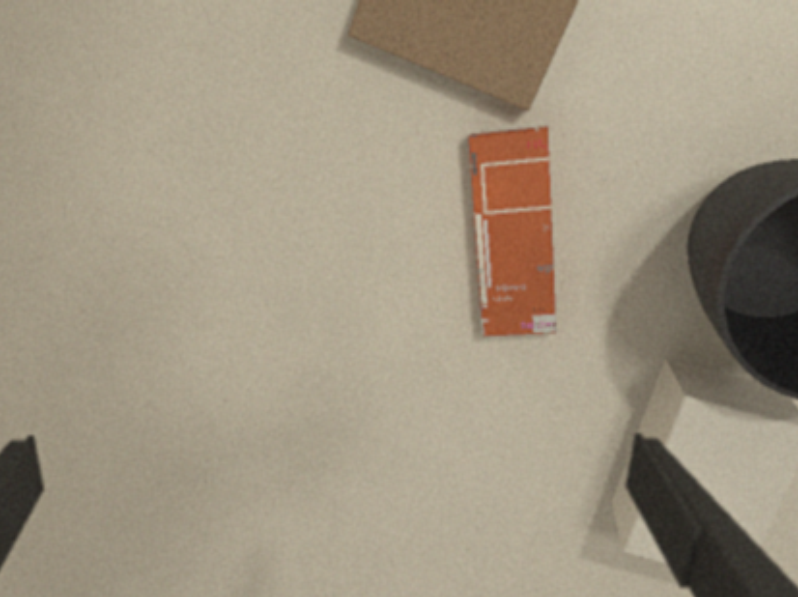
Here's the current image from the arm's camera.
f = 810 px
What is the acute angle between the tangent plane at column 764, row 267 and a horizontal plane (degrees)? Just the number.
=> 0
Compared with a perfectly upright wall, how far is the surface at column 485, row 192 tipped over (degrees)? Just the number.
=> 90
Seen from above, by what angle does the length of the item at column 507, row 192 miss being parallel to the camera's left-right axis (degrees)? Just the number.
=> 84
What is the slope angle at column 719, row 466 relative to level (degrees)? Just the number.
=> 0
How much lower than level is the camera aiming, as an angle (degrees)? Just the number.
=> 73
